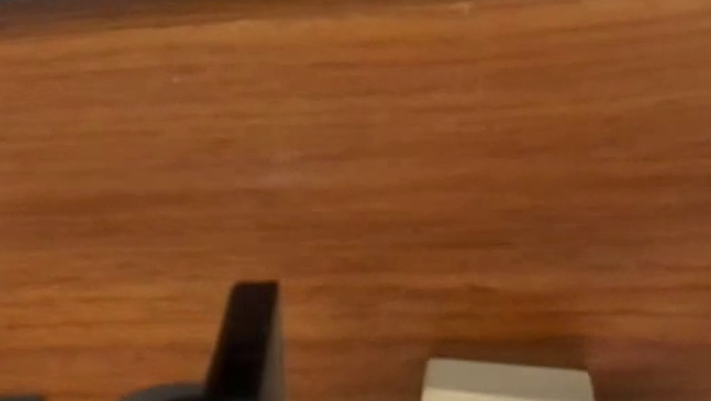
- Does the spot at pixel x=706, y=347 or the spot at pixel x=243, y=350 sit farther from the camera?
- the spot at pixel x=706, y=347
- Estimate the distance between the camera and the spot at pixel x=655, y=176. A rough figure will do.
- 7 inches
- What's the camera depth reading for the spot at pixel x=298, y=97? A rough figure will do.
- 7 inches
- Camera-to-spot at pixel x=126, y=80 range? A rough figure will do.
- 8 inches
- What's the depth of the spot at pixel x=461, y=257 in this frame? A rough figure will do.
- 8 inches
